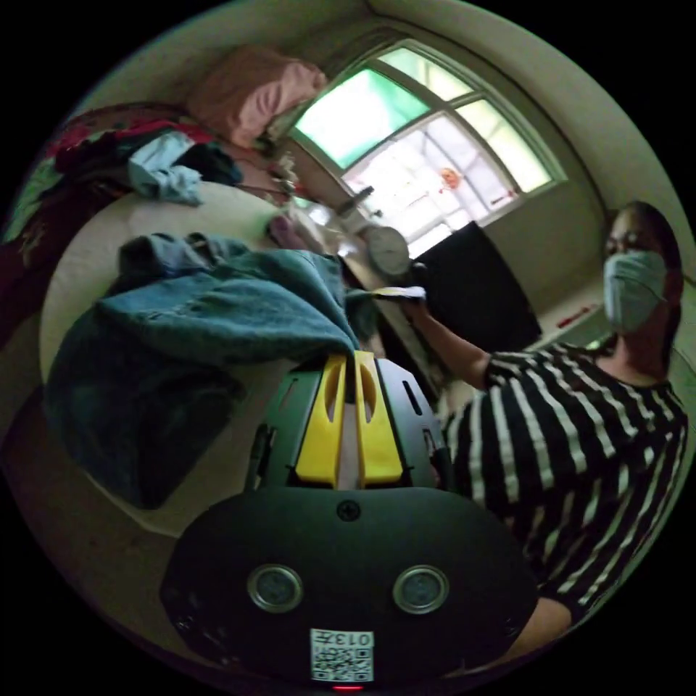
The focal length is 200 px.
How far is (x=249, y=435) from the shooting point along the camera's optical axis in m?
0.27

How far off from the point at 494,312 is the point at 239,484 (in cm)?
141.0

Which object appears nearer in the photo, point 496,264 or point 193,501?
point 193,501

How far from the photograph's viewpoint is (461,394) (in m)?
1.15

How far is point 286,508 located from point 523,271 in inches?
71.05

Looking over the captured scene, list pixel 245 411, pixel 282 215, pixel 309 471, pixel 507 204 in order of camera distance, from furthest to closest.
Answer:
pixel 507 204 > pixel 282 215 > pixel 245 411 > pixel 309 471

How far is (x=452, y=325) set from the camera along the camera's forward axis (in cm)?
118.1

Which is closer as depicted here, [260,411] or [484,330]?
[260,411]

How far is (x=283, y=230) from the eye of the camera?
54.5 cm

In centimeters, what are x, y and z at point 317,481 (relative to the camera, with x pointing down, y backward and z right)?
(4.2, -6.0, -1.1)

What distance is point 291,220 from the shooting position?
1.777ft

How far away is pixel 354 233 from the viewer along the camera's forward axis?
113.2cm

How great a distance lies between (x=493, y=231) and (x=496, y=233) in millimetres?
24

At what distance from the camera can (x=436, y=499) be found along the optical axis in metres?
0.05

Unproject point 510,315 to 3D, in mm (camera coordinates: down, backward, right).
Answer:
(-238, -1020, 993)

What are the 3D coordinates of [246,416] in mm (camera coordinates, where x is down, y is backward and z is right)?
(94, -275, -157)

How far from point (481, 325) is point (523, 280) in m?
0.60

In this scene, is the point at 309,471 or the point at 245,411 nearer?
the point at 309,471

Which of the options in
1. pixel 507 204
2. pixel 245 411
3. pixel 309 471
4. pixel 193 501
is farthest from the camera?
pixel 507 204

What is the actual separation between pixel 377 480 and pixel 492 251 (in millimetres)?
1426

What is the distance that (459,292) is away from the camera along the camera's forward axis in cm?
113.2

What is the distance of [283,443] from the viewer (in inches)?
2.71

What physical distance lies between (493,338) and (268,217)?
135.8cm
